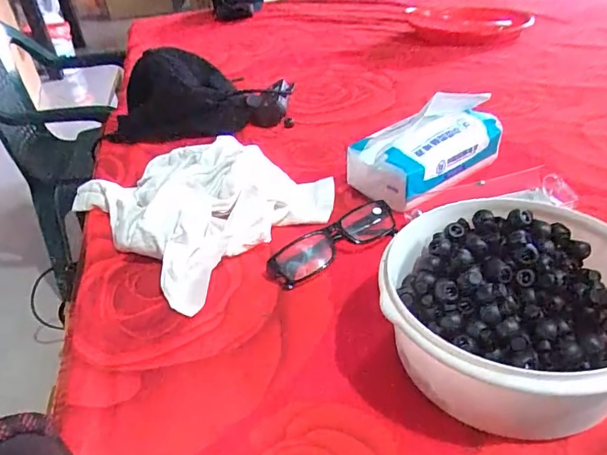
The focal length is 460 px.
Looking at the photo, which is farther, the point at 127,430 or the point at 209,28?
the point at 209,28

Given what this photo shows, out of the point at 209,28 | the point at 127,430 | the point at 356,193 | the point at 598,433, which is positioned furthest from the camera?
the point at 209,28

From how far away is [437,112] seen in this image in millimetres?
512

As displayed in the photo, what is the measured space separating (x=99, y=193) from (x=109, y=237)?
0.227 feet

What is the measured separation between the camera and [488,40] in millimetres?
941

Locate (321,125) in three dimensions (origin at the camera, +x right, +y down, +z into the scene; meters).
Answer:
(0.028, -0.156, 0.696)

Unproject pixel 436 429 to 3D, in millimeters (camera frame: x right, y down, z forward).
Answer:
(84, 127, 288)

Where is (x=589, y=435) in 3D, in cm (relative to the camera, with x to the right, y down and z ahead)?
(16.9, 12.4, 27.0)

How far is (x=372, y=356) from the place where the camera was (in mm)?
341

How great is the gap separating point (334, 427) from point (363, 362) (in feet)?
0.19

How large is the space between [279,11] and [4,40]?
75.9 centimetres

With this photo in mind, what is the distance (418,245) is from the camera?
1.138ft

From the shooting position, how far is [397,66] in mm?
906

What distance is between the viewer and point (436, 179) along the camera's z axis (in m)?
0.47

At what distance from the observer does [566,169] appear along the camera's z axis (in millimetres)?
508

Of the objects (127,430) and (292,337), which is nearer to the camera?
(127,430)

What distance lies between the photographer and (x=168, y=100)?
0.74 meters

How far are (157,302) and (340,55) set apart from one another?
701mm

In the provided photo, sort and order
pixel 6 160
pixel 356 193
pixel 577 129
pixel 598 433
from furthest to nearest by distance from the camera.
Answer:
pixel 6 160
pixel 577 129
pixel 356 193
pixel 598 433

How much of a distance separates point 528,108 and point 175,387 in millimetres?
606

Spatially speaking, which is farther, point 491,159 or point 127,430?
point 491,159

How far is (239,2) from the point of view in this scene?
60.32 inches
